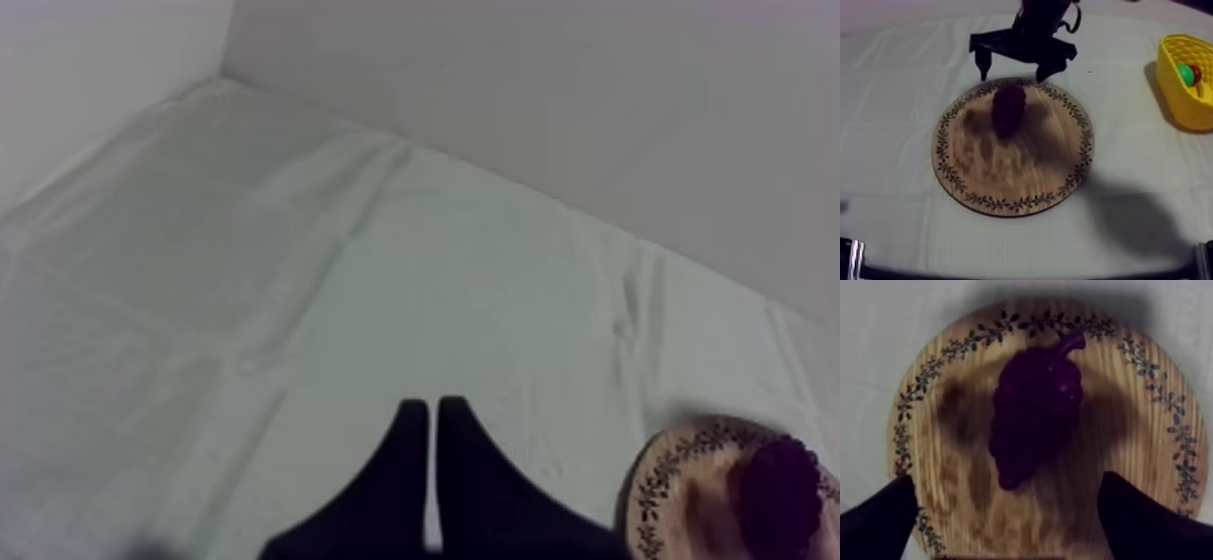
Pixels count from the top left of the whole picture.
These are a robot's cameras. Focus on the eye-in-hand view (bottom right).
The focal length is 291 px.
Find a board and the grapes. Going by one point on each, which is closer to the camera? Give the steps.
Board: at (1133, 429), depth ~ 22.1 cm
Grapes: at (1036, 417), depth ~ 19.8 cm
Depths: 19.8 < 22.1
Closer to the camera: grapes
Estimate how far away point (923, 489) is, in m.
0.28
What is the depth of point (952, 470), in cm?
27.1
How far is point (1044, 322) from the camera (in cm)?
22.4
